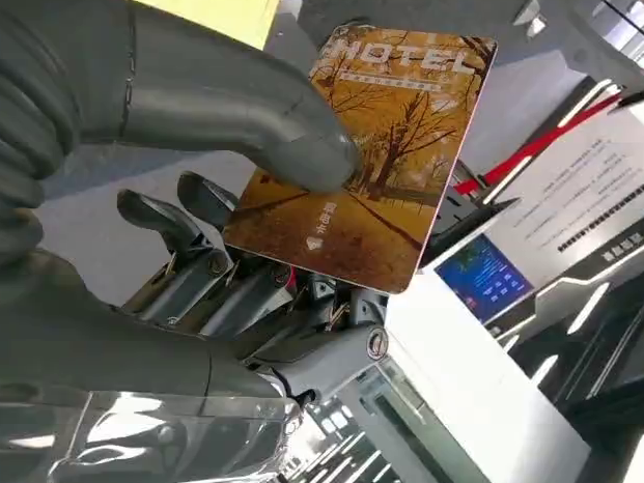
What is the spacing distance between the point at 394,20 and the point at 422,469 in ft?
10.218

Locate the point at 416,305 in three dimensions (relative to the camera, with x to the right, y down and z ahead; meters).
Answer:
(0.729, 0.491, 3.414)

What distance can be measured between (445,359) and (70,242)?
250.0cm

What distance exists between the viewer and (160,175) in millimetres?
1879

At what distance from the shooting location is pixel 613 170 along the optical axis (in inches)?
224.97

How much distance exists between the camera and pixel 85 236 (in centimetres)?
186.3

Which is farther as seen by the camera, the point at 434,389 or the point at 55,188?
the point at 434,389

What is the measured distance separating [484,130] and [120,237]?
364.7 cm

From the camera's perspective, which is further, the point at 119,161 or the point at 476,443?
the point at 476,443

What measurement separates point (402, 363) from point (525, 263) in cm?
399.2

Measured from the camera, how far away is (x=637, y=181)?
18.267 ft

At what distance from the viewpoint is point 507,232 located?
20.889 feet

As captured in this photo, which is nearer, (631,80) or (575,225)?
(631,80)

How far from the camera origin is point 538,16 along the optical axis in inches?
116.33

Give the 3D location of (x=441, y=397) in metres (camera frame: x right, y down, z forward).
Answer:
(0.820, 1.072, 3.018)

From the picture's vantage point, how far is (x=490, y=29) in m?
2.848

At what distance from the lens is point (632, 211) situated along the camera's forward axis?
219.85 inches

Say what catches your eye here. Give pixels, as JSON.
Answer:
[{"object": "card", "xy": [382, 149]}]
